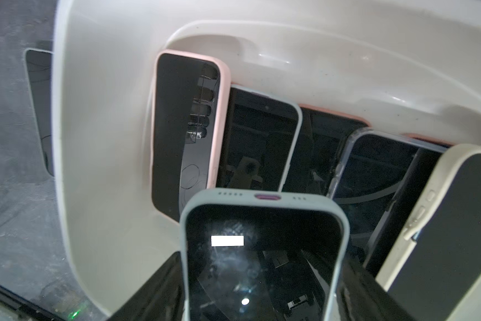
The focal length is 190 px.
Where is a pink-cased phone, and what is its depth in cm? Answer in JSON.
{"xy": [192, 77], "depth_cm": 15.1}
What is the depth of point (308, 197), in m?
0.09
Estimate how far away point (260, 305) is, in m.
0.10
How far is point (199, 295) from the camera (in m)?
0.09
